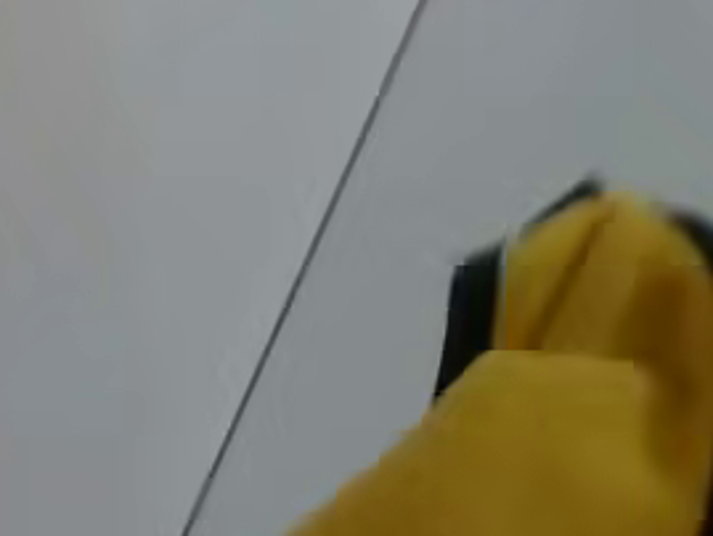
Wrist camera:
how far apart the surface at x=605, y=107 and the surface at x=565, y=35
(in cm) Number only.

5.2

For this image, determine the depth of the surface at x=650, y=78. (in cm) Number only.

92.0

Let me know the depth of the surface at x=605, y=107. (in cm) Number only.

91.2

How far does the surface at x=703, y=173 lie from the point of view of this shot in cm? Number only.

89.1

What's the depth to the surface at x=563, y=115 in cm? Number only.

91.2

